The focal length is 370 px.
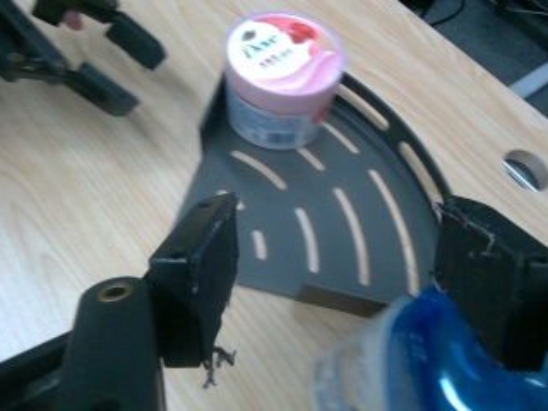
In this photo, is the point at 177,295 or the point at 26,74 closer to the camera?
the point at 177,295

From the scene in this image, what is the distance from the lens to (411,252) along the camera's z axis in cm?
29.8

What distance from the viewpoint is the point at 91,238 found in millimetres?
281

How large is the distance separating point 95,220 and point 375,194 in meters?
0.226

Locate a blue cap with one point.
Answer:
[416, 360]

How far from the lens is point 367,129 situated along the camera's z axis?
0.352m

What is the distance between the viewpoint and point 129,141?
324 mm

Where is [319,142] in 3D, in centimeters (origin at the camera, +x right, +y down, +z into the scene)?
(4.3, -5.8, 34.3)

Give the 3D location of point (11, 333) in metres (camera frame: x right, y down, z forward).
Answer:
(-0.165, 0.081, 0.247)

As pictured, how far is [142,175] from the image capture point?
1.016 ft

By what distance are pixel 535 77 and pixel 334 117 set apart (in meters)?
1.374

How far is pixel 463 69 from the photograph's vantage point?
1.369ft

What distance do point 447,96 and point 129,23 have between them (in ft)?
1.040

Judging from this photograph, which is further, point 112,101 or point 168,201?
point 168,201

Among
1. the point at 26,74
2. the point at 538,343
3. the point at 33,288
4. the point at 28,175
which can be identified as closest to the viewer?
the point at 538,343

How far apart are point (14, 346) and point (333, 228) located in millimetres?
229

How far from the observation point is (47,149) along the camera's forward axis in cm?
31.3

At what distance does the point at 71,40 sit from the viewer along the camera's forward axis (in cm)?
37.4
